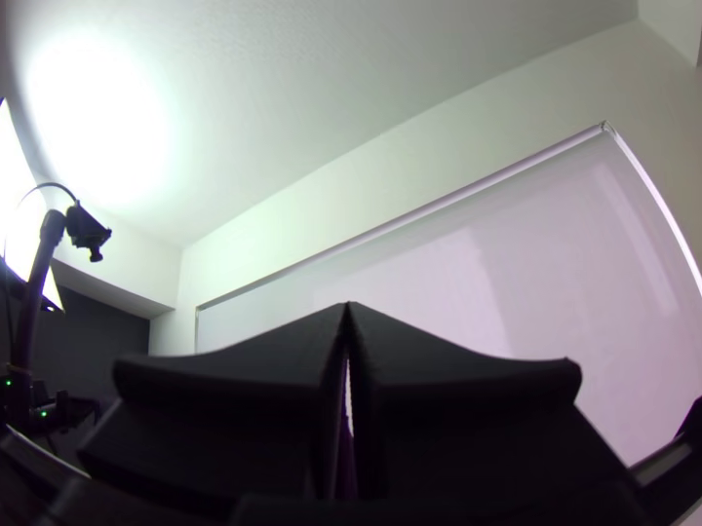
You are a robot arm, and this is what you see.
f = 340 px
Give the depth of the spot at pixel <334, 59> relative to the camera. Use inches.
37.8
Looking at this photo, what's the depth of the spot at pixel <333, 91> (inches)?
42.1
The spot at pixel <497, 241> — depth (inches)?
35.1
distance from camera to the spot at pixel <200, 221> (inches)?
64.3
Report the depth value at the spot at pixel <331, 23>. Use inches.
33.1
Can you estimate how far the spot at pixel <283, 79> is from the spot at pixel <334, 59> (inches)?
7.6
